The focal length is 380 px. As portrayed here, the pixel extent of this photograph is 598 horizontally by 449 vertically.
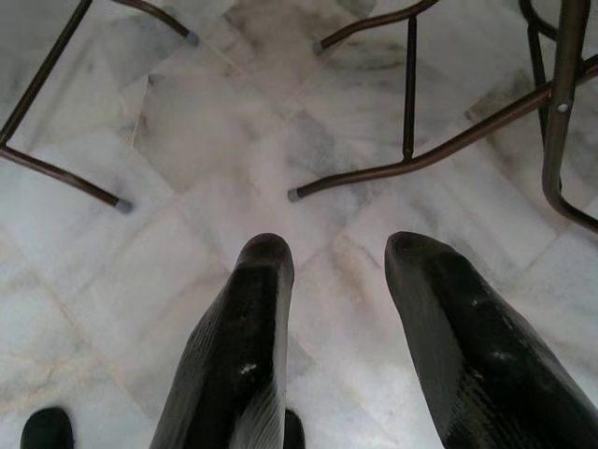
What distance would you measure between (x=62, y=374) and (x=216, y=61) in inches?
29.03

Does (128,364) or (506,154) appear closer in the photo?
(128,364)

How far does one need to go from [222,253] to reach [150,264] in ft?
0.45

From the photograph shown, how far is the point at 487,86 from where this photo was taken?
88.3 centimetres

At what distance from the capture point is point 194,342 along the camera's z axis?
0.06m

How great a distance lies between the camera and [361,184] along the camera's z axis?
77.1cm

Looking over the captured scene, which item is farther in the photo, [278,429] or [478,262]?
[478,262]

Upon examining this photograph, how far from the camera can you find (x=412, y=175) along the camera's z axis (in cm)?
77.9

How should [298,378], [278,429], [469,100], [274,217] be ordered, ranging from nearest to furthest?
[278,429] < [298,378] < [274,217] < [469,100]

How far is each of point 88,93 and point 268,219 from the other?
54.8 cm

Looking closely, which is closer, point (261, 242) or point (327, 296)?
point (261, 242)

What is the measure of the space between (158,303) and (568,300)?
750 mm

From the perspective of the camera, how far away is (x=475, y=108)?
863 millimetres

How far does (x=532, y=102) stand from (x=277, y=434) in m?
0.54

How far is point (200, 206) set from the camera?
759 mm

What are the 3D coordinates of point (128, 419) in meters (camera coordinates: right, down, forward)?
(-0.277, 0.333, 0.606)

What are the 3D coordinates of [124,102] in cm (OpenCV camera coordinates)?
(-40.4, -26.7, 87.1)

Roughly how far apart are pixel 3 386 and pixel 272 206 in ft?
1.83

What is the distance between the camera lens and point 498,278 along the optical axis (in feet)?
2.27

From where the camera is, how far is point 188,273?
702 millimetres

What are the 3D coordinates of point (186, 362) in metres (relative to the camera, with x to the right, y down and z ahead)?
(-0.018, 0.024, 0.061)

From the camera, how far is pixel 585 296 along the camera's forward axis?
67.6cm

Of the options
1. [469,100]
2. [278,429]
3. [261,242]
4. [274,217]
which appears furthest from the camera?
[469,100]
